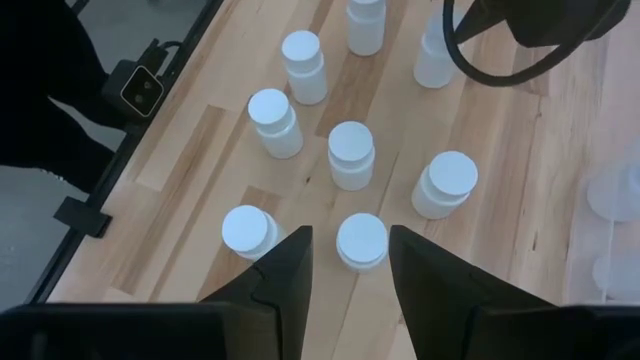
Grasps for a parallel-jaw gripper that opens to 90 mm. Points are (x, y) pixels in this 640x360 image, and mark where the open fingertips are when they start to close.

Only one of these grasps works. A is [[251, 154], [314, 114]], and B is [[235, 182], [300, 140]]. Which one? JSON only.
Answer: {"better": "A", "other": "slips"}

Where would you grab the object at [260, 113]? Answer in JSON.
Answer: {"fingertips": [[248, 137], [306, 112]]}

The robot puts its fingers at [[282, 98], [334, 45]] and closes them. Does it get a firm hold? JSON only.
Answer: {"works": true}

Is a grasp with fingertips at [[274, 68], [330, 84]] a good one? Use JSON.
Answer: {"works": true}

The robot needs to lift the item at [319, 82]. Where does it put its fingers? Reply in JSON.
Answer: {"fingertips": [[277, 74], [335, 62]]}

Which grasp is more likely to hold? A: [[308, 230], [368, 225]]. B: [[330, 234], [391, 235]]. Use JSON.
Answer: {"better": "B", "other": "finger_hits_object"}

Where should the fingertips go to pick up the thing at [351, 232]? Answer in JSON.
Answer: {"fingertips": [[326, 242], [394, 249]]}

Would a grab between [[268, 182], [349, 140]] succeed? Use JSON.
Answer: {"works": false, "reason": "finger_hits_object"}

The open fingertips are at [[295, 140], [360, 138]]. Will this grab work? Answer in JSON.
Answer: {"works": false, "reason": "finger_hits_object"}

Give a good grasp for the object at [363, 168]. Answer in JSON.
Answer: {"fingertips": [[318, 159], [385, 156]]}

